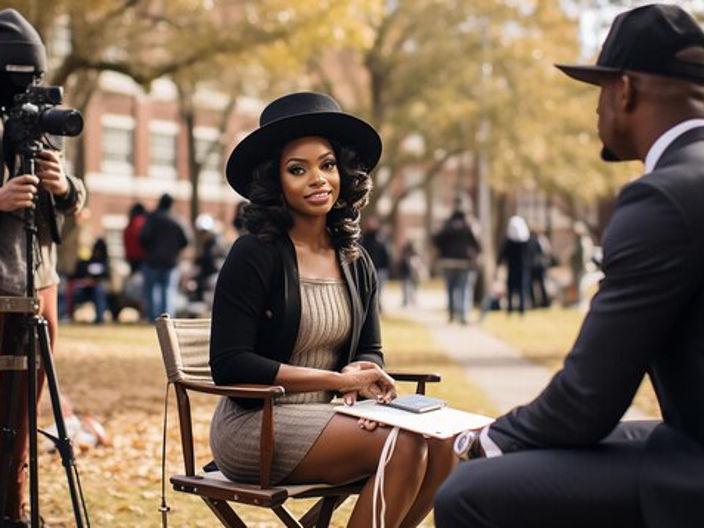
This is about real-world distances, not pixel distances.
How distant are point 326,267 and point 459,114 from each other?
88.3ft

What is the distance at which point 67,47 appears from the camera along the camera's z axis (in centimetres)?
3125

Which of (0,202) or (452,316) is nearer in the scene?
(0,202)

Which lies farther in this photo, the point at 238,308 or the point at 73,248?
the point at 73,248

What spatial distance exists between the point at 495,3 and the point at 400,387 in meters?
21.5

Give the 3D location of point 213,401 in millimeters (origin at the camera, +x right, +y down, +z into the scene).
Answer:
(-1209, 1202, 10368)

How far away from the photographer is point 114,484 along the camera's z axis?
6716 mm

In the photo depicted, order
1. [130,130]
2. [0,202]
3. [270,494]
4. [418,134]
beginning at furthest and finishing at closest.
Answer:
[130,130]
[418,134]
[0,202]
[270,494]

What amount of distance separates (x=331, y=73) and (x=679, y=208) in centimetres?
4513

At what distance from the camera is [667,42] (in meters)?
2.69

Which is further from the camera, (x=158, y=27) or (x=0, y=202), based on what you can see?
(x=158, y=27)

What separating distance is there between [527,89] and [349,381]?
91.7ft

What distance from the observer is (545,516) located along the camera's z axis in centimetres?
269

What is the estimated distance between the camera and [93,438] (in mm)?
7786

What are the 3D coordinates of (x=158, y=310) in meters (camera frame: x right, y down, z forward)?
(-2.90, 0.70, 17.85)

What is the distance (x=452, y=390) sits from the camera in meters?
10.9

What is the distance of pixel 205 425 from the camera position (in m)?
9.10

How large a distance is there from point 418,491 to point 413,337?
13677mm

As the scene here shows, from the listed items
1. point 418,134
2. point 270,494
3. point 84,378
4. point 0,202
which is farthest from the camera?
point 418,134

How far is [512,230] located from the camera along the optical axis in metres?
22.6

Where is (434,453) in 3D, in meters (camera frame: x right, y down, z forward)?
(0.28, 0.64, 3.98)

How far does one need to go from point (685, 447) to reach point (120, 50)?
74.6 ft

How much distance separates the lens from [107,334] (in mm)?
17237
